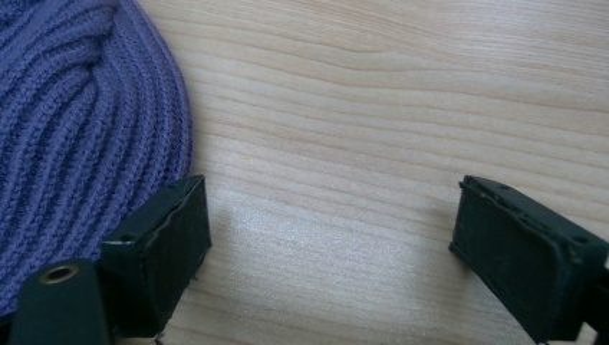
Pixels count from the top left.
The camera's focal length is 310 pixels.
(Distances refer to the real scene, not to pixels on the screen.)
The spot at column 237, row 289 lies at a distance from the spot at column 280, row 180 of about 37 mm.
The straight-line distance between the spot at column 444, row 258 and the spot at column 292, row 255 is 47 mm.
The spot at column 583, row 122 sits 117 mm from the camera.
From where the picture was taken, the spot at column 292, row 255 is about 96 mm away.
The distance of the spot at column 583, row 122 from the spot at column 59, row 97 is about 191 mm.
